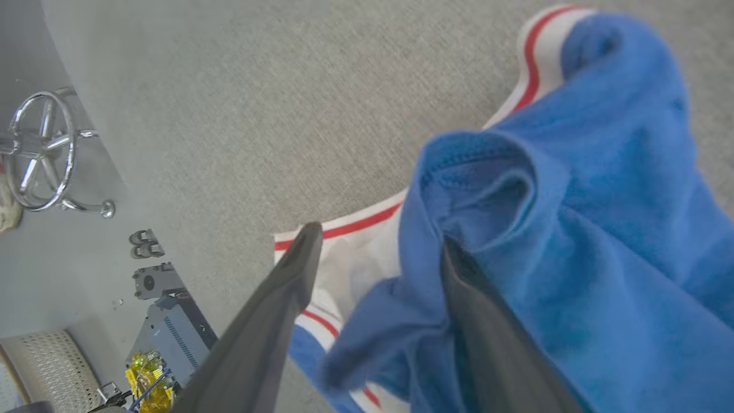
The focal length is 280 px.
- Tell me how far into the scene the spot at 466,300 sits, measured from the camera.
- 77 mm
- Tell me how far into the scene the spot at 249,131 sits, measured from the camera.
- 157 mm
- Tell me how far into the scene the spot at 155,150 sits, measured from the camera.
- 188 mm
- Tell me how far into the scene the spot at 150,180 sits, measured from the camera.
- 192 mm
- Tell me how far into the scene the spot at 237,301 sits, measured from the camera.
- 169 mm
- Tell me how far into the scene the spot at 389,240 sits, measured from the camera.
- 126 mm
